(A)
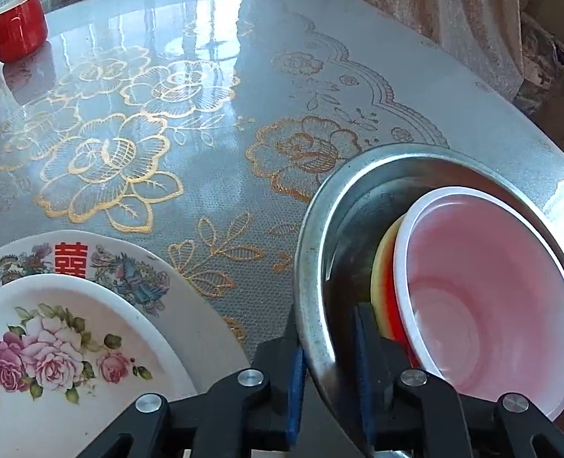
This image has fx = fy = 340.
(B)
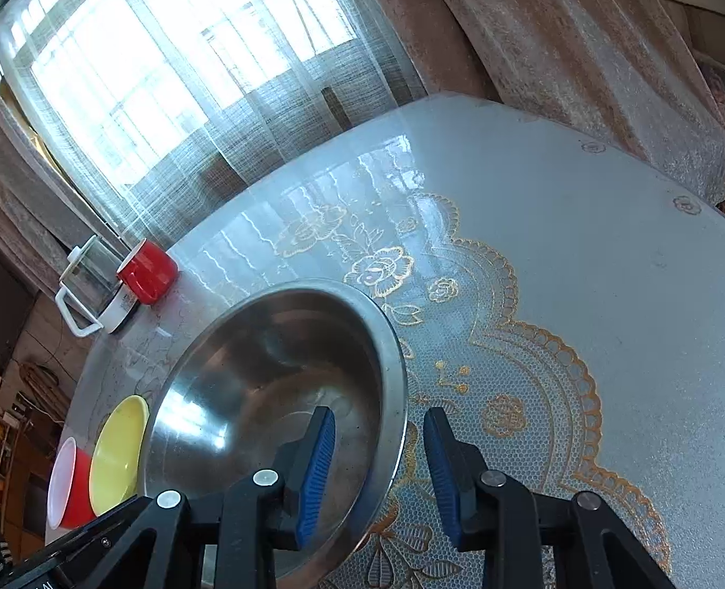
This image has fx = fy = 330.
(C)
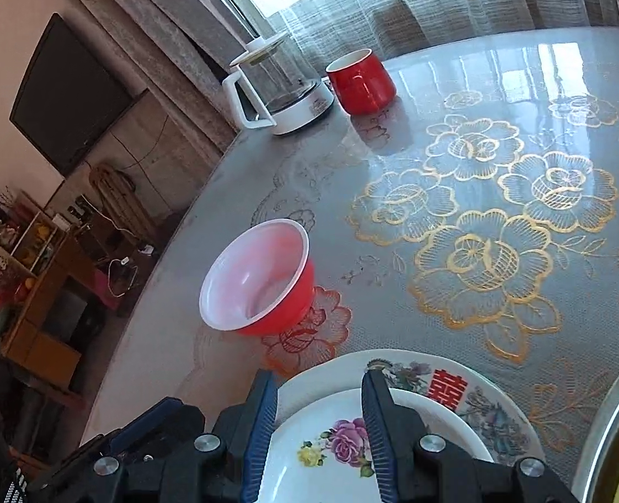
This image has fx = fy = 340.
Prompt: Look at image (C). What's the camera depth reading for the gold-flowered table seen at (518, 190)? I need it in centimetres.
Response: 25.8

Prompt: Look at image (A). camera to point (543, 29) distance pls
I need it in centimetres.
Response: 120.7

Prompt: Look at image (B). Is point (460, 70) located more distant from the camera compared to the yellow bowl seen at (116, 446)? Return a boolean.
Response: True

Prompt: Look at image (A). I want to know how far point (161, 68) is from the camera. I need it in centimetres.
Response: 30.9

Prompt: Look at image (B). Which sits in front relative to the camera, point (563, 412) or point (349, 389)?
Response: point (563, 412)

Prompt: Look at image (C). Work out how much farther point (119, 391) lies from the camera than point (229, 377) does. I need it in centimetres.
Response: 8.4

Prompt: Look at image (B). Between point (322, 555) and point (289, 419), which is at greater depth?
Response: point (289, 419)

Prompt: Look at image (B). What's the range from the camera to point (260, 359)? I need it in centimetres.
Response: 20.0

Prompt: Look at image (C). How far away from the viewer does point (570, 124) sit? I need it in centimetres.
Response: 27.1

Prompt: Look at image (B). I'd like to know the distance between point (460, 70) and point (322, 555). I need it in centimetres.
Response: 86.7

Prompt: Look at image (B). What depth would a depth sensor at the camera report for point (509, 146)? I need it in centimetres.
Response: 30.2

